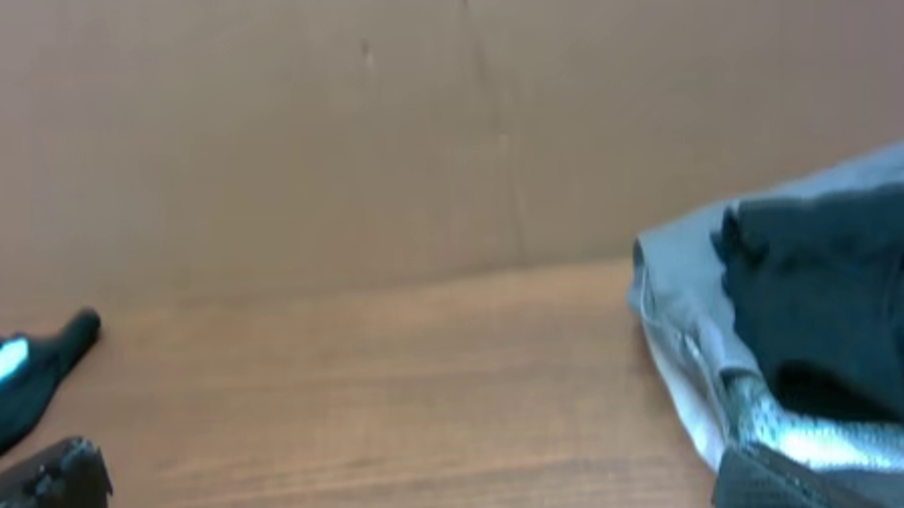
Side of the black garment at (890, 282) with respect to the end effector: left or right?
Right.

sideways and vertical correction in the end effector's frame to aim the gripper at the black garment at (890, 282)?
25.2 cm right / 9.2 cm down.

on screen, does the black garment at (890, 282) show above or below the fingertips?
Above.

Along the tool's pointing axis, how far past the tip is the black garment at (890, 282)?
23.0 cm.

